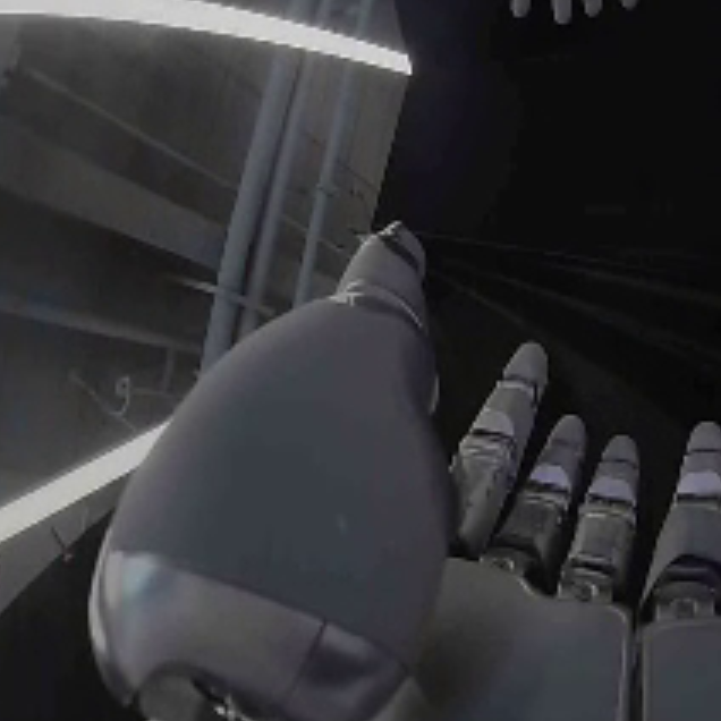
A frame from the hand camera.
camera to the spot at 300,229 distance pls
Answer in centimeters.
around 280.3 cm
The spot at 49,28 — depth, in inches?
around 65.0 in
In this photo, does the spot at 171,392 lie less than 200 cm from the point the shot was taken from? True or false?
false
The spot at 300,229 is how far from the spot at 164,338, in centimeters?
around 100.1 cm
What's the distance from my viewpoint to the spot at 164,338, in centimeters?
around 266.7 cm
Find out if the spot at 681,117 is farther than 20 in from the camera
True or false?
true
